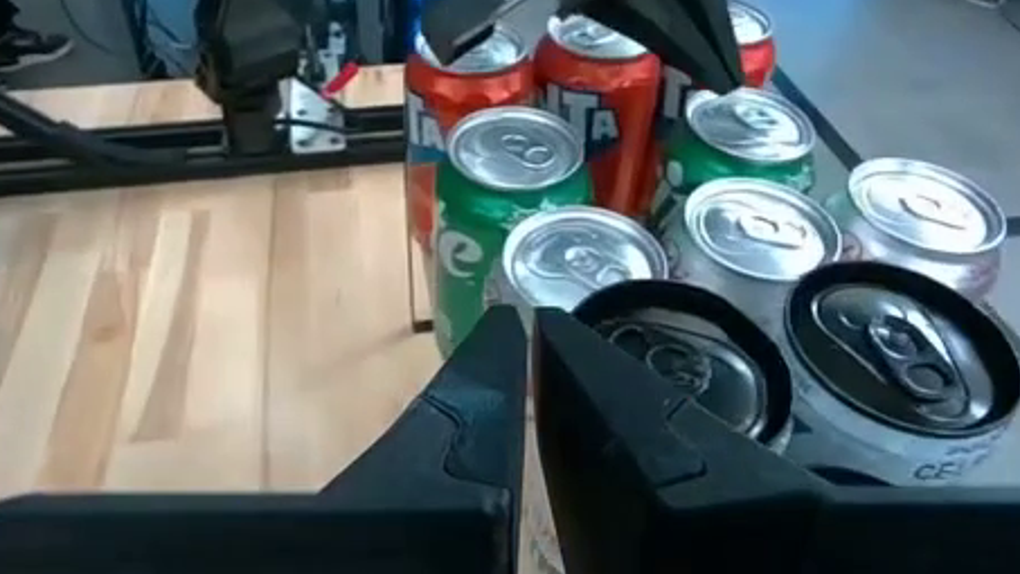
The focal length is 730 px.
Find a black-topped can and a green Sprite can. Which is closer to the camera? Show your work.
Black-topped can: at (908, 379), depth: about 16.8 cm
Green Sprite can: at (741, 136), depth: about 29.7 cm
Compare the depths: 16.8 < 29.7
Closer: black-topped can
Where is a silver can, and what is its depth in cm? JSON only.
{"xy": [917, 217], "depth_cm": 26.6}
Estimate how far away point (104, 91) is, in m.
0.802
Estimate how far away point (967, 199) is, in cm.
27.4
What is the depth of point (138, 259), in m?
0.612
